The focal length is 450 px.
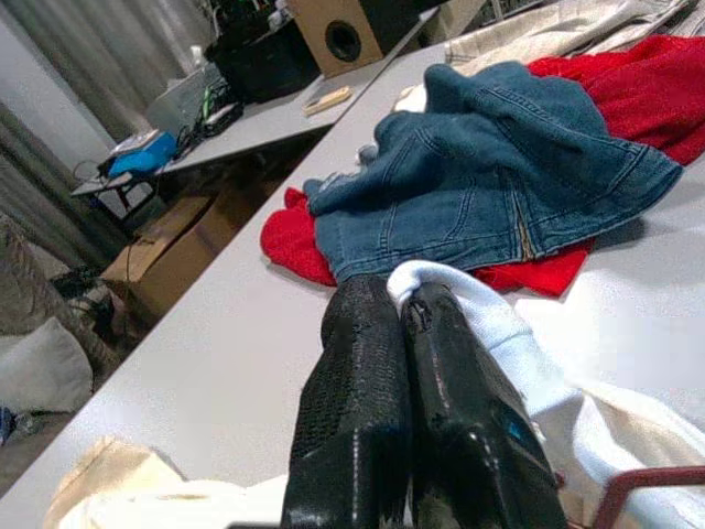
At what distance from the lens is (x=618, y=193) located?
1.183 feet

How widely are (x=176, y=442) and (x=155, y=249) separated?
995 millimetres

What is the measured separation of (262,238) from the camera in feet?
2.032

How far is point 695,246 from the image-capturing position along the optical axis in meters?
0.349

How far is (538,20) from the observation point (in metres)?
0.763

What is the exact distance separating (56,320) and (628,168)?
1.209 metres

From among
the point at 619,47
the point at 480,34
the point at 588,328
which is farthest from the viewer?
the point at 480,34

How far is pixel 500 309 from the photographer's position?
0.101m

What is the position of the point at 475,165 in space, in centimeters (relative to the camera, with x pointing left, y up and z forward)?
(-12.2, 10.1, 45.0)

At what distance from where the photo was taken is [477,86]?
0.472 m

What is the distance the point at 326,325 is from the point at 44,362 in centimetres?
122.5

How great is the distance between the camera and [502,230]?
419 millimetres

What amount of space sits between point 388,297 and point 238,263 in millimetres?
614

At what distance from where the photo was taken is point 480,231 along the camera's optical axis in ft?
1.399

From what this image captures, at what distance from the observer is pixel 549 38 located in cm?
69.0

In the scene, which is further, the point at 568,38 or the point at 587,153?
the point at 568,38

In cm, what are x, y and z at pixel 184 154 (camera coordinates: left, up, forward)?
(52.3, 33.9, 135.4)

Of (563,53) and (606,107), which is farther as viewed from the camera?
(563,53)

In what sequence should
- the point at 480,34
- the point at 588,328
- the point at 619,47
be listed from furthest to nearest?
the point at 480,34 > the point at 619,47 > the point at 588,328

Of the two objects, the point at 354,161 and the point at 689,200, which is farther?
the point at 354,161

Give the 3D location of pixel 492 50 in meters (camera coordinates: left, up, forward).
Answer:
(-0.243, 0.380, 0.777)

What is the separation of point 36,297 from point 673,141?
1.286 m

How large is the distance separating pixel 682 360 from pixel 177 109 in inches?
56.80
